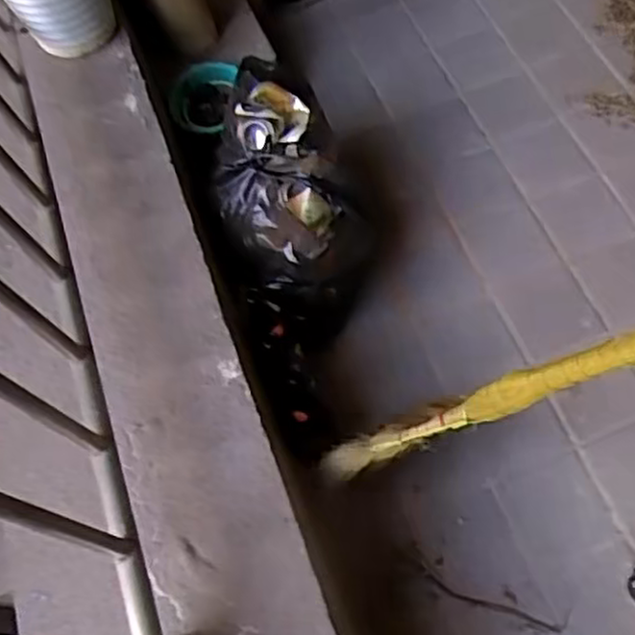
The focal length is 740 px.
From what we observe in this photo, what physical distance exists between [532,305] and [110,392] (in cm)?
77.2

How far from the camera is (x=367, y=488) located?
1.241 metres

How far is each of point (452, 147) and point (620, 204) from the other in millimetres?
367

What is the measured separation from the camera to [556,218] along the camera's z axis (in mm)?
1466

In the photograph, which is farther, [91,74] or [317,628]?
[91,74]

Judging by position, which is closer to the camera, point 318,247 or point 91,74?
point 318,247

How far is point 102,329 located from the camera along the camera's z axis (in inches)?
43.88

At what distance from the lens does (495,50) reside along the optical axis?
1.743m

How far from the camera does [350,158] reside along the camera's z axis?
147.7cm

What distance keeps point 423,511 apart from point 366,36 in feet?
3.625

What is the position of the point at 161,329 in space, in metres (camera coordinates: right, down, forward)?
(-0.226, 0.016, 1.101)

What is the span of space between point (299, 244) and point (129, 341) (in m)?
0.300

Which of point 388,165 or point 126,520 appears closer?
point 126,520

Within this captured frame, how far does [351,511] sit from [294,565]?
31.3 cm

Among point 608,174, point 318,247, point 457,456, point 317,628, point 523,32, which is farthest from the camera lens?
point 523,32

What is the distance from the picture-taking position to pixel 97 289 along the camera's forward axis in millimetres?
1138

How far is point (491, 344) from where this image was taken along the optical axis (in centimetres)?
135.8

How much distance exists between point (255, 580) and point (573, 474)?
1.934 ft

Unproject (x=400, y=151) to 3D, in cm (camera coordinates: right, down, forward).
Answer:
(17.6, -35.4, 156.6)

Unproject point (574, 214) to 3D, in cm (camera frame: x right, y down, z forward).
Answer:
(51.7, -20.7, 146.0)

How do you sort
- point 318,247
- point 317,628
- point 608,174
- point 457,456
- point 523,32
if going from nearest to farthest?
point 317,628, point 318,247, point 457,456, point 608,174, point 523,32

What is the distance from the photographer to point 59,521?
727mm

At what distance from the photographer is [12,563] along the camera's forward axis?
0.965 metres
